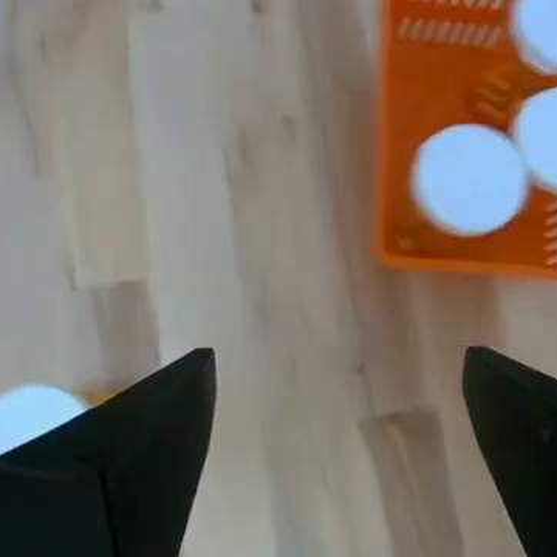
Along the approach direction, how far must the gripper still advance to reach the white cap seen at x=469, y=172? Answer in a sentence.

In the gripper's forward direction, the gap from the tips to the white cap seen at x=469, y=172 measures 0.105 meters.

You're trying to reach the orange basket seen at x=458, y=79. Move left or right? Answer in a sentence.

The side of the gripper that the orange basket seen at x=458, y=79 is on is the right.

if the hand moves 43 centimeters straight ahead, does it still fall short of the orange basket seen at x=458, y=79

no

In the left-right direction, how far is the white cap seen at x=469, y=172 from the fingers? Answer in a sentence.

The arm's lateral step to align the jaws with the white cap seen at x=469, y=172 is 0.057 meters right.

